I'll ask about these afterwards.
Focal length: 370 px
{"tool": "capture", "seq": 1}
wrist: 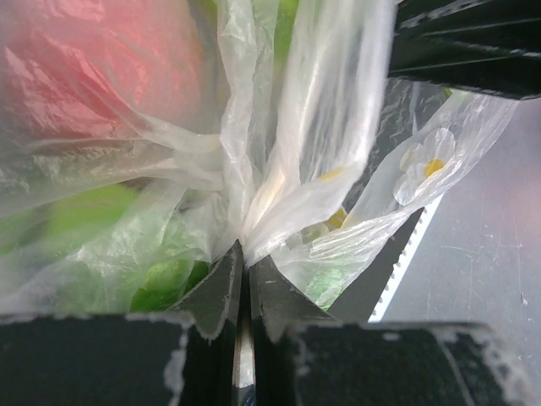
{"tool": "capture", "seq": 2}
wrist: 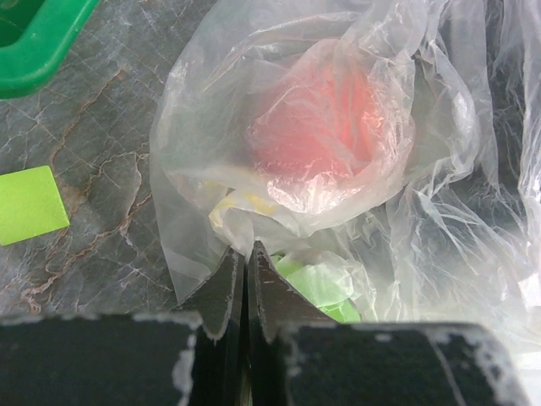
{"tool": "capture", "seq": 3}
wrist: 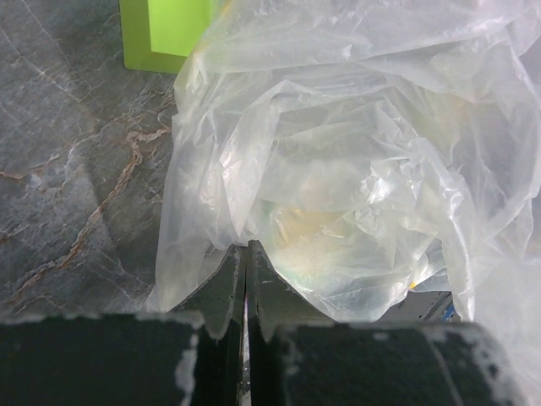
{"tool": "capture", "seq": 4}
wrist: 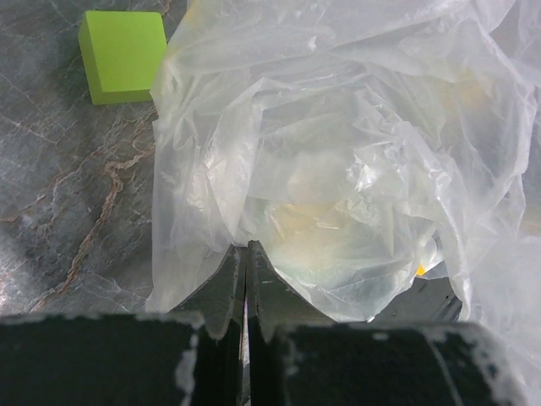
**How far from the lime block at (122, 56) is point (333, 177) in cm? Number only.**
10.1

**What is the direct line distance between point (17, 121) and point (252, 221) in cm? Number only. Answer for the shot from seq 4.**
9.4

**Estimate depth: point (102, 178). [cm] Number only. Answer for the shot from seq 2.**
17.0

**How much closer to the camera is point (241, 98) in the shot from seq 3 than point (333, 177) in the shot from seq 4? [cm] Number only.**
2.3

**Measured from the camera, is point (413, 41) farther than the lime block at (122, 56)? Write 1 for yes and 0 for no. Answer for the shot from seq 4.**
1

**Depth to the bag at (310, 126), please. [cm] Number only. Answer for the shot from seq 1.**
13.3

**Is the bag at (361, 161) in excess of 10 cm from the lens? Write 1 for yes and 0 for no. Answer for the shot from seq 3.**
1

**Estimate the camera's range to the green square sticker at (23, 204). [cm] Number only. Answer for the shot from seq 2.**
13.0

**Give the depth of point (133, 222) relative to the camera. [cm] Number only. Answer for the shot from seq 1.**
17.0

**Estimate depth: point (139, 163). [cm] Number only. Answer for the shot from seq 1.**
17.4

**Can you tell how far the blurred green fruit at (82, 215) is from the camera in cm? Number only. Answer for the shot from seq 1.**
16.4

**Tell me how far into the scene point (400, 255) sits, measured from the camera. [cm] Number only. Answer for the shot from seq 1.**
29.0

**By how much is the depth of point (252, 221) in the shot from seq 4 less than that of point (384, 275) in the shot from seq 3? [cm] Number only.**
2.5

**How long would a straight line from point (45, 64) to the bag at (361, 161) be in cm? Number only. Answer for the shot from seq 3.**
13.0

